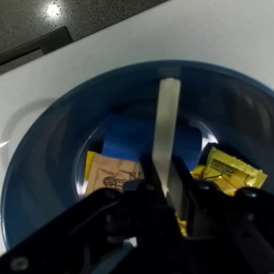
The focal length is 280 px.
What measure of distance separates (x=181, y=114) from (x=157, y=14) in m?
0.068

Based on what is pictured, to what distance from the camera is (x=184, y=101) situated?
18.4 centimetres

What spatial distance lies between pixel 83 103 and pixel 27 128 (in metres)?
0.078

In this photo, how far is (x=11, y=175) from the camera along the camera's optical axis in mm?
135

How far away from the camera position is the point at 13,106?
0.640 ft

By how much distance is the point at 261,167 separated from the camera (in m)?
0.186

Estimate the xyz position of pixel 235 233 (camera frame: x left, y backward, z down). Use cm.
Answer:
(-3.2, -9.3, 3.1)

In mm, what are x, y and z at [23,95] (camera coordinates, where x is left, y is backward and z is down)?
(81, -193, -30)

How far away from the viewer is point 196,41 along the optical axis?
19.3 centimetres

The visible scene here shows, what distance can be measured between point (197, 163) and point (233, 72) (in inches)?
2.66

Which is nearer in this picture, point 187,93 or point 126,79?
point 126,79

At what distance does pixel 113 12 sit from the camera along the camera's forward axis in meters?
0.962

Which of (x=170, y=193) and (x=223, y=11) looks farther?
(x=223, y=11)

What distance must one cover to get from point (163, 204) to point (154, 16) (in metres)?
0.131

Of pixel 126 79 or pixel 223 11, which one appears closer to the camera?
pixel 126 79

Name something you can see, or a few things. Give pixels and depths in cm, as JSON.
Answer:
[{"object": "pale plastic spoon", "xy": [167, 125], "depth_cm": 15.7}, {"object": "blue bowl", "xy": [34, 182], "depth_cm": 16.1}]

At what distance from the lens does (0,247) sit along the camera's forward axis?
0.739ft

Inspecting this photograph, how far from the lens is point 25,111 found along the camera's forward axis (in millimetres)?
197
